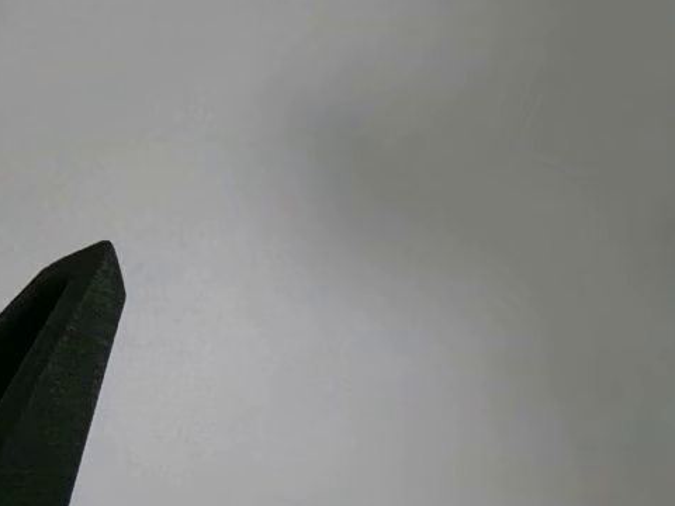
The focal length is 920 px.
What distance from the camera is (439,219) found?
262 millimetres

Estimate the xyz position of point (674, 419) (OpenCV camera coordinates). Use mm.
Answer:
(102, 50, 267)

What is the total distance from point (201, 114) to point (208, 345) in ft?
0.213

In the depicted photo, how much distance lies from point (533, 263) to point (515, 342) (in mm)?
24

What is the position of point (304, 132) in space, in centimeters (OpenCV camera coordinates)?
(-0.9, -3.3, 26.1)

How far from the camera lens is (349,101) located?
0.260 m

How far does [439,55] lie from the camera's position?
0.259 meters

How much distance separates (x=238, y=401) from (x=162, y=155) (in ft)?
0.239

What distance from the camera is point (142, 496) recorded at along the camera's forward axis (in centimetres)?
26.9

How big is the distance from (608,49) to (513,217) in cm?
5.4

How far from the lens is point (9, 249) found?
10.40 inches

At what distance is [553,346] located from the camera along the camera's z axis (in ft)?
0.870

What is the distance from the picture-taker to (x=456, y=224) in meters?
0.263

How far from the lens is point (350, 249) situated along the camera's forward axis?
10.36 inches

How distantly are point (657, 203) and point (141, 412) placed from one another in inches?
6.36

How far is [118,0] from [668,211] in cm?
16.6

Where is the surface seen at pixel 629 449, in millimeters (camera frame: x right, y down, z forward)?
(88, 59, 267)

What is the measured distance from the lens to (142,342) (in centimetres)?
26.6
